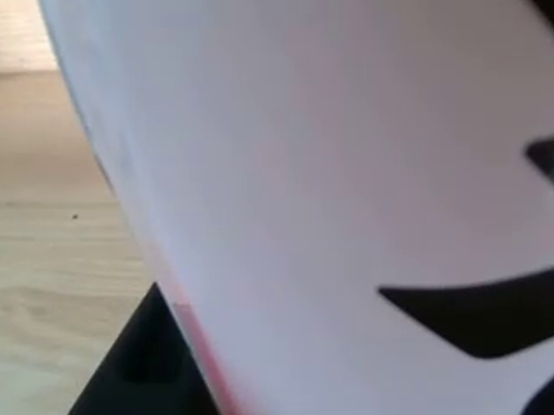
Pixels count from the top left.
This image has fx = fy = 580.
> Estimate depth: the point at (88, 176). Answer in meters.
Close to 0.297 m.
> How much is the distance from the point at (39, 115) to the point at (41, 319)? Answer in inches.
Straight line: 6.7 in.
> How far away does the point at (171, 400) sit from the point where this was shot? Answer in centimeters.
8.1 cm, roughly.
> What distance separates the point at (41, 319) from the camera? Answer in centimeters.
The camera is 22.4 cm from the point at (41, 319).
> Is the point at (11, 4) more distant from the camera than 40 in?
No
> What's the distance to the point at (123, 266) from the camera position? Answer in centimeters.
24.0 cm from the camera.
